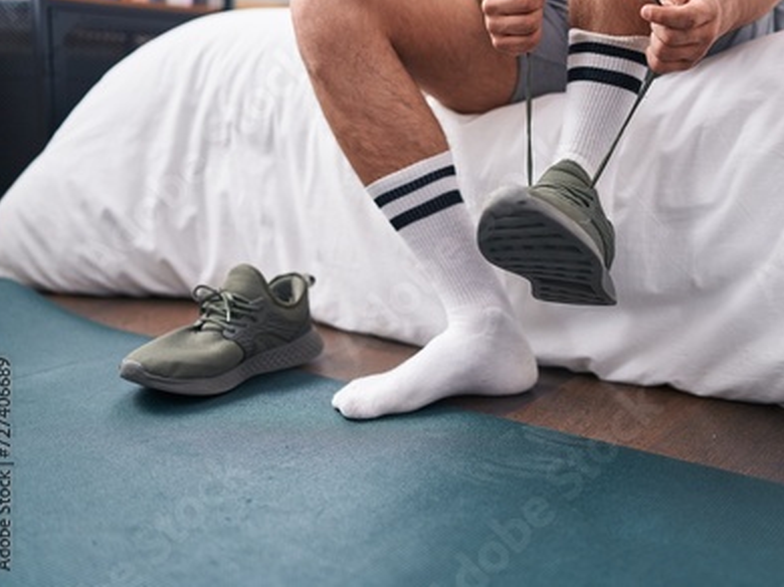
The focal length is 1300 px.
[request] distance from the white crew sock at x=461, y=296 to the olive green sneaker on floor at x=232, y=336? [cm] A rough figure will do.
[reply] Approximately 30 cm.
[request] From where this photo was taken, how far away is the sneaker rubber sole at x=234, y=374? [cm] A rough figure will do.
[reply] Approximately 162 cm.
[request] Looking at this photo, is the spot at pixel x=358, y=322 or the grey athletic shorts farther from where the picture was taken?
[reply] The spot at pixel x=358, y=322.
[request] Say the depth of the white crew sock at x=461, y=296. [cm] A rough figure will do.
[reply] Approximately 157 cm.
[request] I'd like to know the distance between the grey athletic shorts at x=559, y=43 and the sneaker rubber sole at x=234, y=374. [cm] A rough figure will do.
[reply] Approximately 58 cm.
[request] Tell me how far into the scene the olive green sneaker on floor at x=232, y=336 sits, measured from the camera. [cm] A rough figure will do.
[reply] Approximately 163 cm.
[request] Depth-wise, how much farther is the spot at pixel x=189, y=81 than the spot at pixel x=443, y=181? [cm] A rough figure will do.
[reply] Approximately 53 cm.
